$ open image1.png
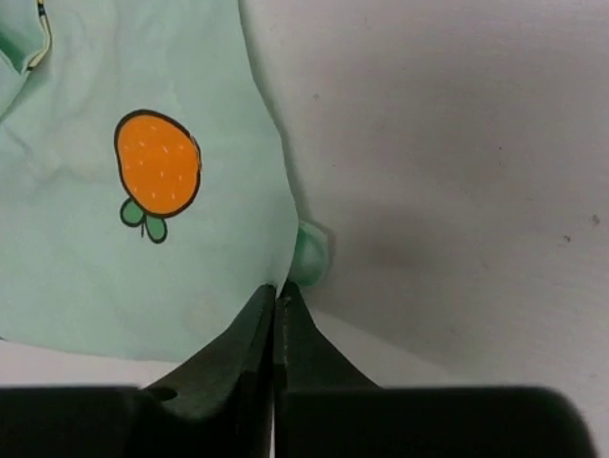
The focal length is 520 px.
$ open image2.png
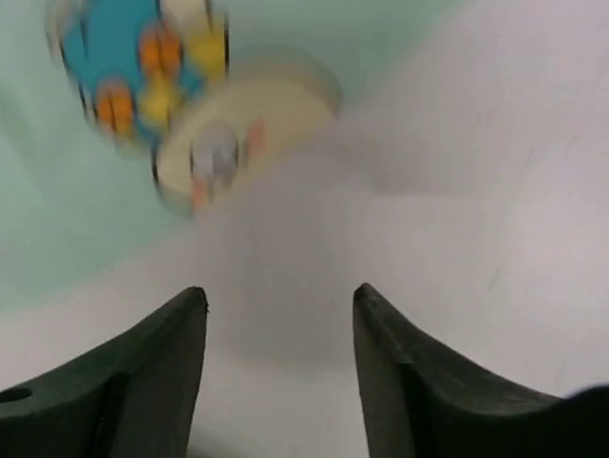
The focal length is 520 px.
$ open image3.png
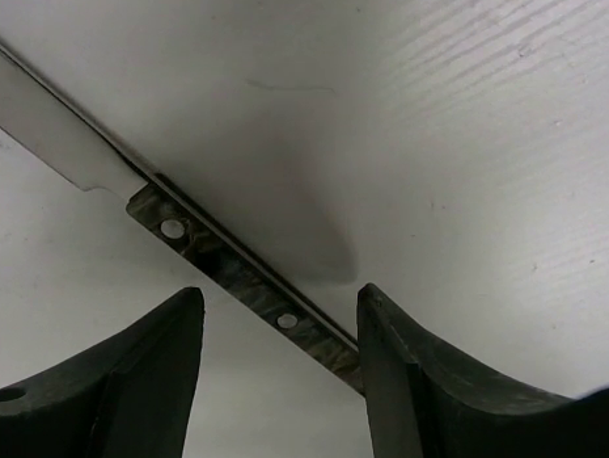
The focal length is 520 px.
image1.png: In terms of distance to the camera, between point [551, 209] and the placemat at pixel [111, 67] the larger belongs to the placemat at pixel [111, 67].
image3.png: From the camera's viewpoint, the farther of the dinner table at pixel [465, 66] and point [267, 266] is point [267, 266].
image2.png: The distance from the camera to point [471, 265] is 18.5 centimeters.
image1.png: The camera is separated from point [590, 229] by 10.7 centimeters.
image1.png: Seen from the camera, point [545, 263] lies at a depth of 11.4 centimeters.
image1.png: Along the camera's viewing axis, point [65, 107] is 16.4 centimeters out.
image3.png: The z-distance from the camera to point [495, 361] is 18.7 centimeters.
